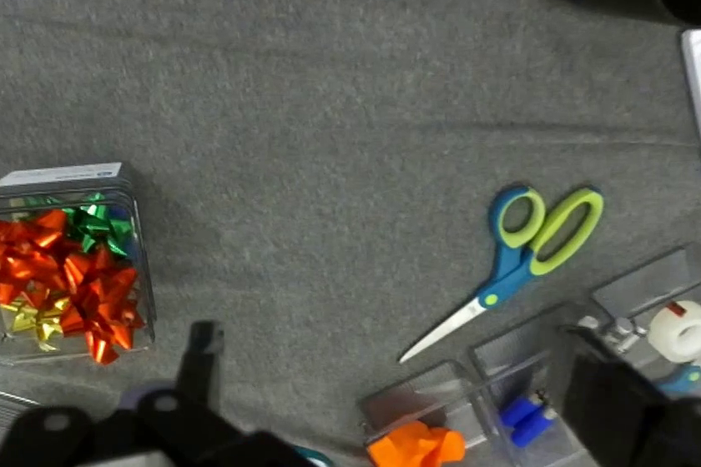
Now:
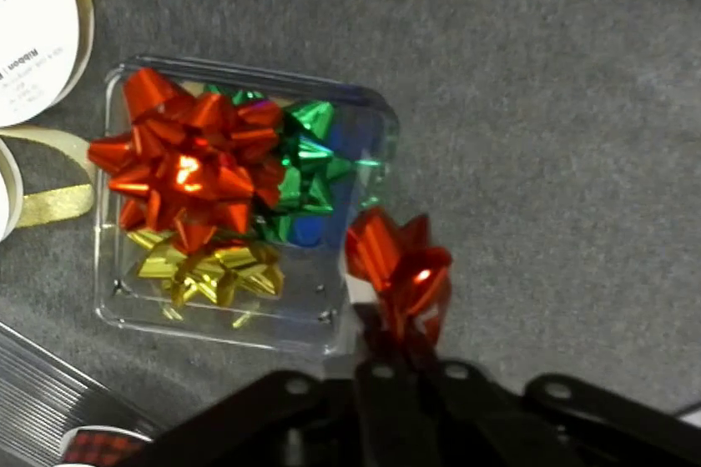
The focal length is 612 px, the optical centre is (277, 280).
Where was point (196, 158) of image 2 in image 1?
[17, 258]
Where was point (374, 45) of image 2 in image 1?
[140, 132]
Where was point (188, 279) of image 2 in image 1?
[44, 324]
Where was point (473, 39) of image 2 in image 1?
[204, 113]
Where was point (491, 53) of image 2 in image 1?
[219, 119]
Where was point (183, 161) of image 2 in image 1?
[10, 260]
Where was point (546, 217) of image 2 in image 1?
[298, 212]
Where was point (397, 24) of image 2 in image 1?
[150, 116]
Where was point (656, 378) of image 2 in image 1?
[418, 298]
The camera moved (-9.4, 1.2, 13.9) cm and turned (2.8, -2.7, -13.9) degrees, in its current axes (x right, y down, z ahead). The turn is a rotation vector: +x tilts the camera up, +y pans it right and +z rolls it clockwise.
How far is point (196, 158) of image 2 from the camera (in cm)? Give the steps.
In image 1: (17, 258)
Lens distortion: small
With the camera's turn undone = (17, 258) rotated by (-2.8, 2.7, 13.9) degrees = (60, 231)
Shift in x = 60 − 196 = -136 px
Pixels from centre = 60 − 277 = -217 px
Depth = (focal length × move right − pixels from centre × move ahead) ÷ shift = (612 × (-9.4) − (-217) × 13.9) ÷ (-136) = (-5752.8 − (-3016.3)) ÷ (-136) = -2736.5 ÷ (-136) = 20.1 cm
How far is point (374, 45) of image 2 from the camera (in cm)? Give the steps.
In image 1: (140, 132)
Lens distortion: small
With the camera's turn undone = (140, 132) rotated by (-2.8, 2.7, 13.9) degrees = (206, 140)
Shift in x = 206 − 374 = -168 px
Pixels from centre = 206 − 277 = -71 px
Depth = (focal length × move right − pixels from centre × move ahead) ÷ shift = (612 × (-9.4) − (-71) × 13.9) ÷ (-168) = (-5752.8 − (-986.9)) ÷ (-168) = -4765.9 ÷ (-168) = 28.4 cm
